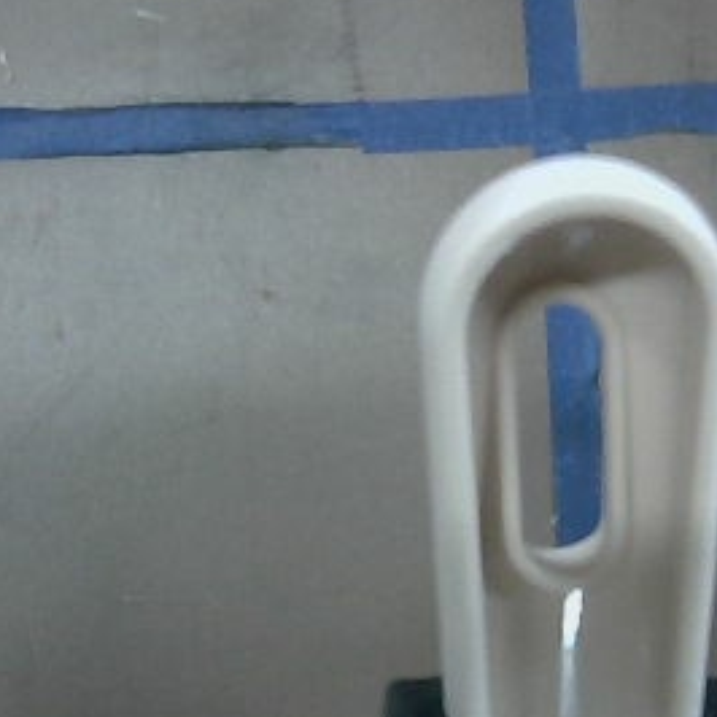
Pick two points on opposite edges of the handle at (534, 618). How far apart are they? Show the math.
Real size ≈ 3.1 cm
Endpoints: (440, 618), (707, 618)
Size in pixels = 707 - 440 = 267 px
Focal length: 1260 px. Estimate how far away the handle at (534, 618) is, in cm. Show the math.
Distance from the camera = focal length × real size / size in pixels = 1260 × 3.1 / 267 = 14.6 cm
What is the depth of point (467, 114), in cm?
24.2
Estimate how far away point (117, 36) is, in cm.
24.0
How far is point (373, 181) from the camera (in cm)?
24.2
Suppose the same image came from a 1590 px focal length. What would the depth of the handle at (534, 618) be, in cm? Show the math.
Distance from the camera = focal length × real size / size in pixels = 1590 × 3.1 / 267 = 18.5 cm
